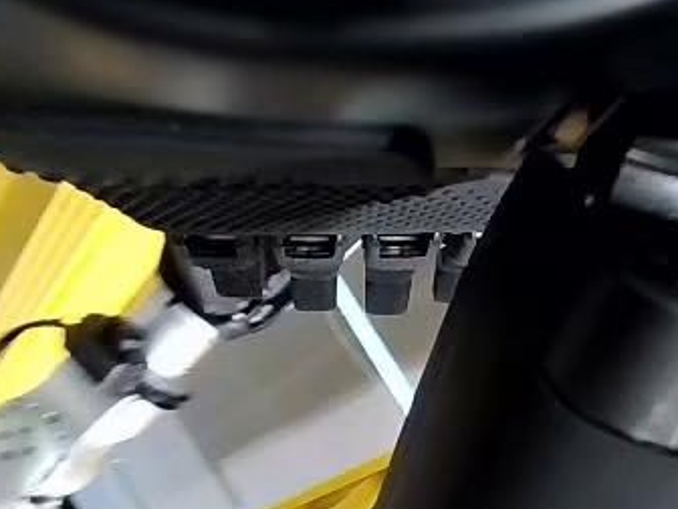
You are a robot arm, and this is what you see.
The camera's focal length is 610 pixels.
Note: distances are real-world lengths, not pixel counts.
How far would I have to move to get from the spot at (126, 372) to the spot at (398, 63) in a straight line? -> Roughly 36 centimetres.
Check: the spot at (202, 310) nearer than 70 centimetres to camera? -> Yep.
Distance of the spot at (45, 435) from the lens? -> Roughly 37 centimetres.
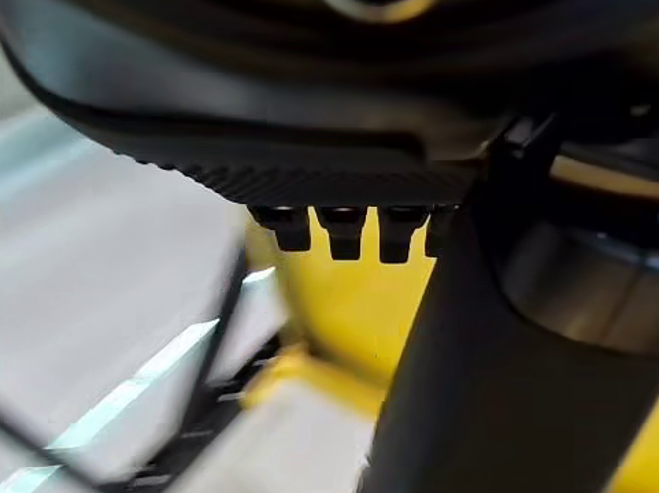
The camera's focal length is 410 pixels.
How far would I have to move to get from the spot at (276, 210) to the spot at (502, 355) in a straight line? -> Roughly 8 centimetres.
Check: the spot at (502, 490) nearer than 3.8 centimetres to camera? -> Nope.
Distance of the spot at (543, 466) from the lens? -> Roughly 6 centimetres.
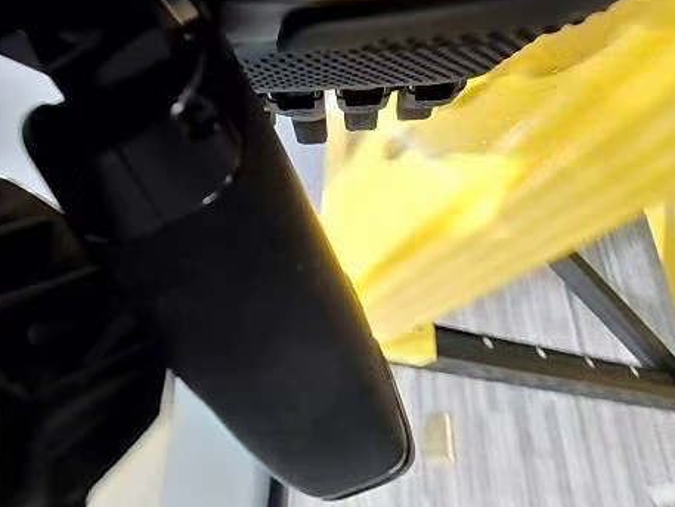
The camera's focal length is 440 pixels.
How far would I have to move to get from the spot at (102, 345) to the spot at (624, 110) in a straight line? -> Roughly 15 centimetres.
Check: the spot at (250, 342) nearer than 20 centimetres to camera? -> Yep.
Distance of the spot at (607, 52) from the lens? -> Roughly 13 centimetres.
